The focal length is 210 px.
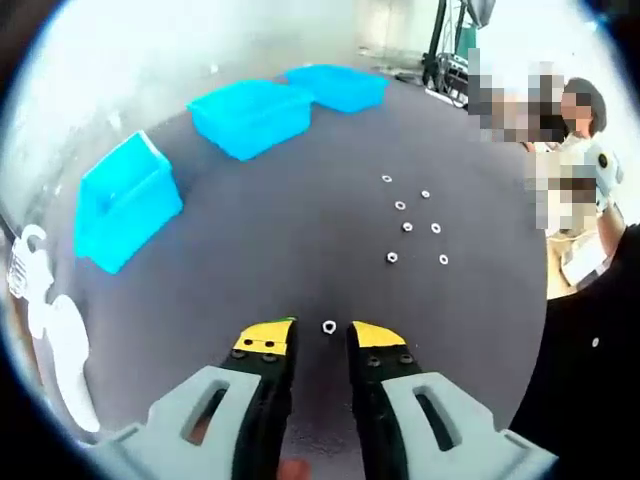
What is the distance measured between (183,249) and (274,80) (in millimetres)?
497

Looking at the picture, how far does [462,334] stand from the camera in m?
0.125

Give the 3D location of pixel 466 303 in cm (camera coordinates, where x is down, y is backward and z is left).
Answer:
(5.9, -14.0, -11.5)

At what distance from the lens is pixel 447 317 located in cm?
13.3

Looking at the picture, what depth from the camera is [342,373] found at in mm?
111

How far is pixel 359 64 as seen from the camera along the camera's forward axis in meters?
0.682

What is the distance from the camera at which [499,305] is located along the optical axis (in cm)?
13.7

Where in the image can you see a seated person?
(580, 180)

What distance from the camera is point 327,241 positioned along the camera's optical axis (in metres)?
0.167

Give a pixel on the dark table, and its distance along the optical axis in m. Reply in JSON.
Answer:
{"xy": [260, 251], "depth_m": 0.157}

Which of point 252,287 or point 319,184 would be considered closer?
point 252,287

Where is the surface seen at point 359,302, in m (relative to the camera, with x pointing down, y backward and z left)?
(0.049, -0.139, -0.023)

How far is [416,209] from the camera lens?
19.4 centimetres

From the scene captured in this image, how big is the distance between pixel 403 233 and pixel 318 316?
0.328 feet

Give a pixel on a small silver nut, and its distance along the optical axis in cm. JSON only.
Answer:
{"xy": [329, 326], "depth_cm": 12.9}

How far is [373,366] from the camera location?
0.222ft

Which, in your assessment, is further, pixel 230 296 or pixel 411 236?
pixel 411 236

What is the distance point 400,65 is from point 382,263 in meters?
1.259

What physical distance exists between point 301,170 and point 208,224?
10.8 cm

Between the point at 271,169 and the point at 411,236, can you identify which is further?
the point at 271,169
